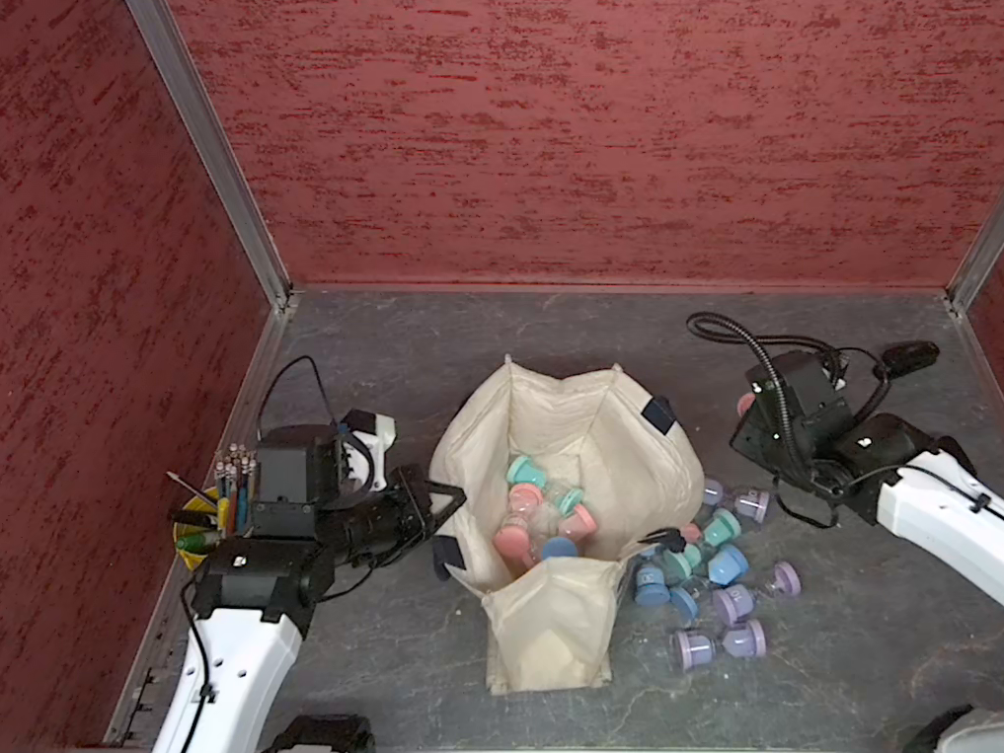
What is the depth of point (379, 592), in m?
0.90
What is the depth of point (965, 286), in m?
1.23
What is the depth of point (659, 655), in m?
0.85
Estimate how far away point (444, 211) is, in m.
1.14
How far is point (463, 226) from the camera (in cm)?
116.5
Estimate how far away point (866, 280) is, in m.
1.27
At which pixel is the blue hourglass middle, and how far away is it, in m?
(729, 564), 0.894 m
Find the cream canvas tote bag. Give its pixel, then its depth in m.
(595, 429), 0.965 m
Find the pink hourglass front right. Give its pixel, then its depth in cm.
(516, 543), 87.1 cm
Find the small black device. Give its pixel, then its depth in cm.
(899, 359), 109.8 cm
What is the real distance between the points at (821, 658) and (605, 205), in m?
0.70
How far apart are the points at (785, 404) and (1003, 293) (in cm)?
75.1
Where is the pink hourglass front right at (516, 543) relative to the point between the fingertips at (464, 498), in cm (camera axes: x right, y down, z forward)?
4.4, 7.6, 11.2
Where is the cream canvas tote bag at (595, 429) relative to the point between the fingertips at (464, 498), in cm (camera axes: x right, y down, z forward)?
14.1, -5.2, 20.6
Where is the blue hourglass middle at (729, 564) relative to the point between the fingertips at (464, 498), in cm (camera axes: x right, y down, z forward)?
30.8, 11.0, 13.5
